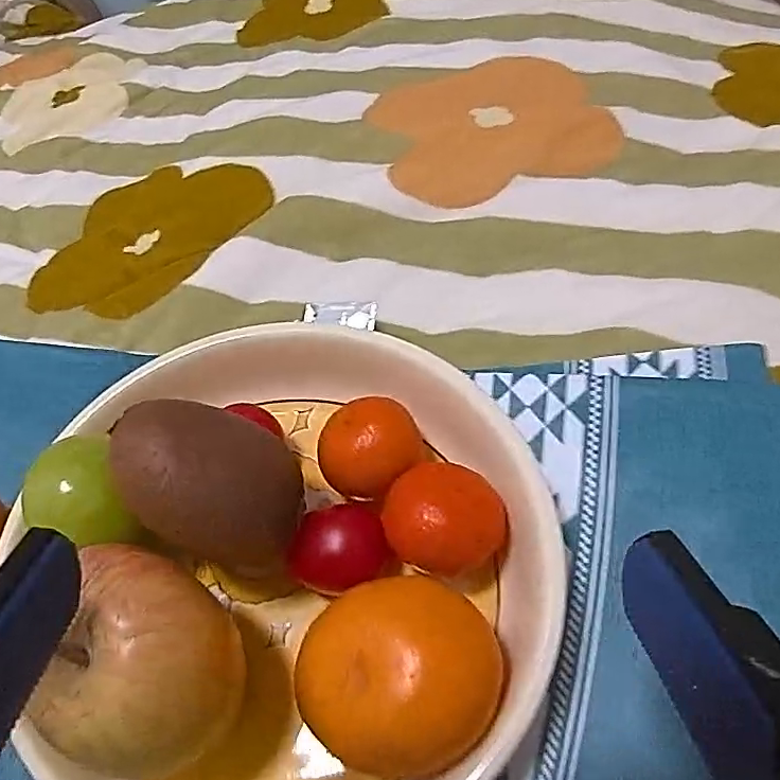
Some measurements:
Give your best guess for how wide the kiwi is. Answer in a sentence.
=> The physical width of the kiwi comes out to 4.5 centimetres.
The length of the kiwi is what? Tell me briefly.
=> The maximum extent of the kiwi is roughly 6.4 centimetres.
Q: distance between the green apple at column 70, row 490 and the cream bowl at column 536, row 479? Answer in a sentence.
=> From the green apple at column 70, row 490 to the cream bowl it is 15.1 centimetres.
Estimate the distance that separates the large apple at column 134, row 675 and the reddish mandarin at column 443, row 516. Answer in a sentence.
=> Measured point to point, the large apple at column 134, row 675 and the reddish mandarin are 9.9 centimetres apart.
